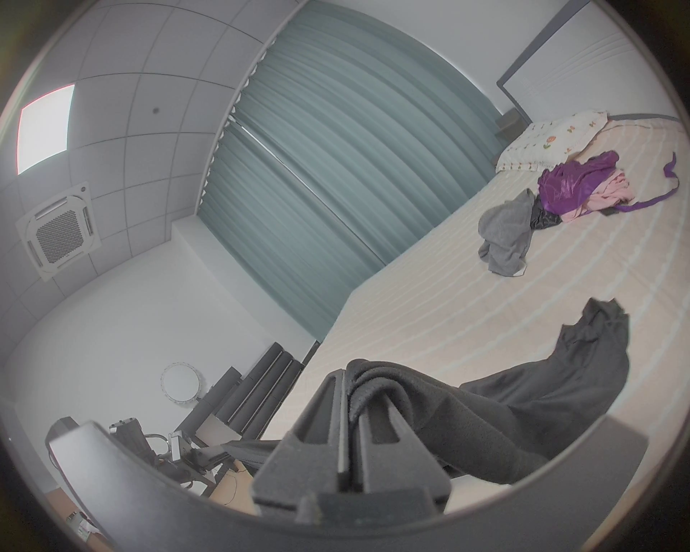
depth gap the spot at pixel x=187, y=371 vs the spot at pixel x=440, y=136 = 0.55 metres
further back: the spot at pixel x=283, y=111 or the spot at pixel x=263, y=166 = the spot at pixel x=263, y=166
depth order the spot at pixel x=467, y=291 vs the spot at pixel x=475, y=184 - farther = the spot at pixel x=475, y=184
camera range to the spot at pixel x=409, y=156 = 1.30 metres
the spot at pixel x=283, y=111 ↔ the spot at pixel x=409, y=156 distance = 1.31 metres
